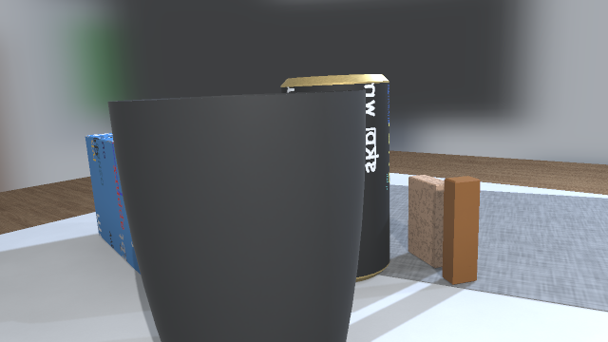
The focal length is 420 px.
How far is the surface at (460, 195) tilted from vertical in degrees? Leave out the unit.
0
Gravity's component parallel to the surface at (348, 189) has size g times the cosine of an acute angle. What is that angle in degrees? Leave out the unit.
3
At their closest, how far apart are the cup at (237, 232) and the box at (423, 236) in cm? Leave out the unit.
9.5
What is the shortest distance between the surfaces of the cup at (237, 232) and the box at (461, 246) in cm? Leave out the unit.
8.2
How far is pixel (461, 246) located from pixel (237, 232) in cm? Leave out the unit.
16.5
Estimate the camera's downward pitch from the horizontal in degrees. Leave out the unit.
11
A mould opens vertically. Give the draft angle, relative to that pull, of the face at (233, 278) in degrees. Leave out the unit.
6
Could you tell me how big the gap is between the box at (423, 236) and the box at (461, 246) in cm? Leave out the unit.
1.3
